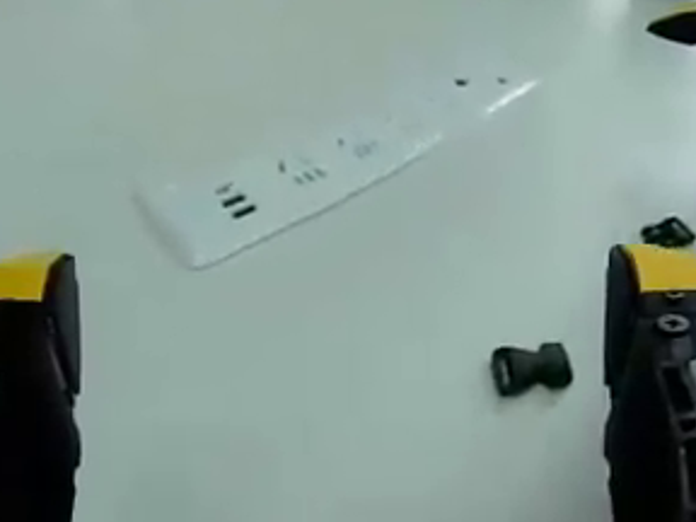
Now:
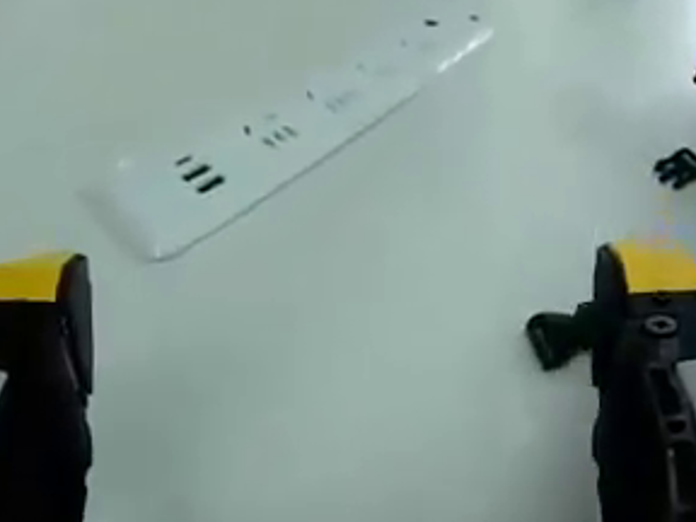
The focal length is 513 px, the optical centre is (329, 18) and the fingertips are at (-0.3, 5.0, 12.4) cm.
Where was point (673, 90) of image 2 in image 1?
out of view
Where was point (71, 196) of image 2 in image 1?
[121, 207]
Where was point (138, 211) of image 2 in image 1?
[180, 225]
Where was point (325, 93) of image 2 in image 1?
[354, 140]
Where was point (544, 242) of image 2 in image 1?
[555, 292]
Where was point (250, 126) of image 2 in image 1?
[284, 164]
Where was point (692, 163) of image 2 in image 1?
[679, 230]
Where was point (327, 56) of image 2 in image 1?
[361, 106]
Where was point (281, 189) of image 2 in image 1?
[310, 219]
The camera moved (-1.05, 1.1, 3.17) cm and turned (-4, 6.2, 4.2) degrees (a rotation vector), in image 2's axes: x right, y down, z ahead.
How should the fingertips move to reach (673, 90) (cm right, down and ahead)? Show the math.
In image 1: out of view, so can't triangulate
Depth by eye: about 26.4 cm
Right of the camera: about 21.3 cm
Down from the camera: about 4.5 cm
From the fingertips = (right, down, depth) - fingertips = (21.3, 4.5, 26.4) - (-0.3, 5.0, 12.4) = (21.6, -0.5, 14.0) cm
Would closing now pinch that exact spot? no
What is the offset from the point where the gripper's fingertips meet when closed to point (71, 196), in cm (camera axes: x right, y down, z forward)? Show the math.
In image 1: (121, 207)
Lens distortion: too large to triangulate
Depth by eye: about 18.6 cm
Right of the camera: about -10.8 cm
Down from the camera: about 7.5 cm
From the fingertips = (right, down, depth) - fingertips = (-10.8, 7.5, 18.6) - (-0.3, 5.0, 12.4) = (-10.5, 2.5, 6.2) cm
Would closing now pinch that exact spot? no
